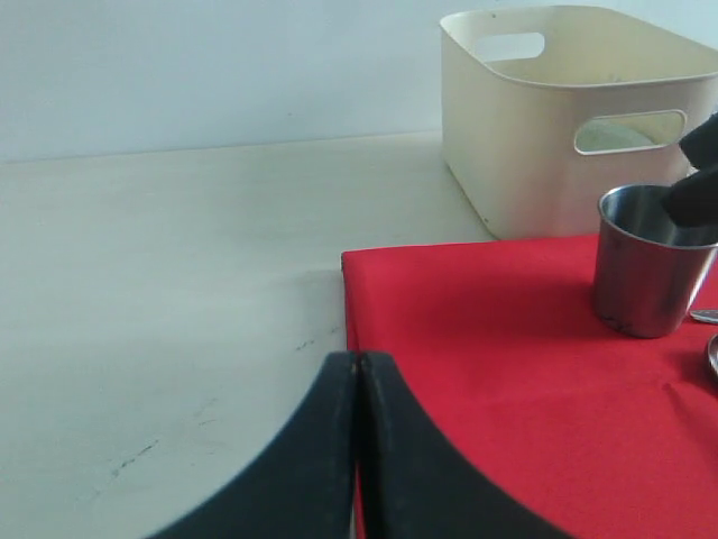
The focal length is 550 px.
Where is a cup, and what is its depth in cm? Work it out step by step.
Position in the image: (654, 263)
Edge pixels: (651, 336), (660, 185)
Apparent size = √((660 - 651)² + (336 - 185)²) = 151 px
Real size ≈ 10.2 cm
Depth = focal length × real size / apparent size = 550 × 10.2 / 151 = 37.2 cm
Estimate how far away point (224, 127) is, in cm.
67.2
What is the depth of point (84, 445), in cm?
32.9
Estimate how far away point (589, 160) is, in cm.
43.8
